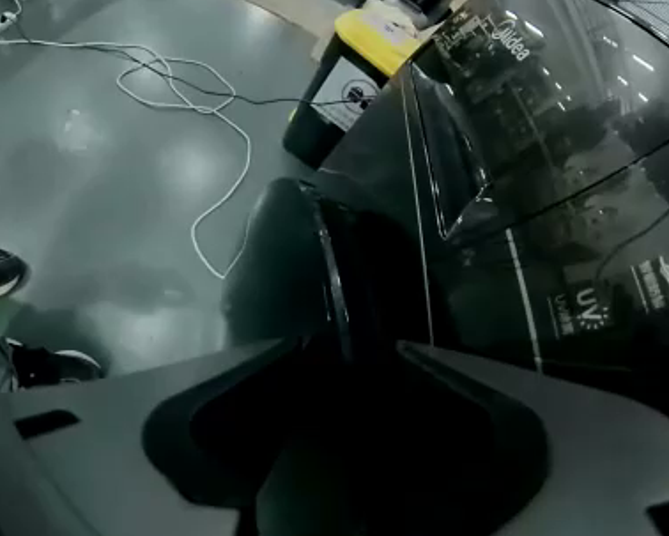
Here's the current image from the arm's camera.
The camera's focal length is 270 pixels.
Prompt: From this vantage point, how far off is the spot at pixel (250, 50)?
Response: 1071 mm

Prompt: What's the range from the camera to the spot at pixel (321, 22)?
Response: 1514 mm

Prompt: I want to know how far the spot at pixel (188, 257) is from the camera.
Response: 740 mm

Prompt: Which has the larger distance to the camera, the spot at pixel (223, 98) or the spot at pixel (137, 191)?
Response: the spot at pixel (223, 98)

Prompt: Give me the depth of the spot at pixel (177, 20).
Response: 882 mm

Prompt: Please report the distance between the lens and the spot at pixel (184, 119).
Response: 821 mm

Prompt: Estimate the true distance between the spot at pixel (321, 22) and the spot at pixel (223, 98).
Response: 1352 mm

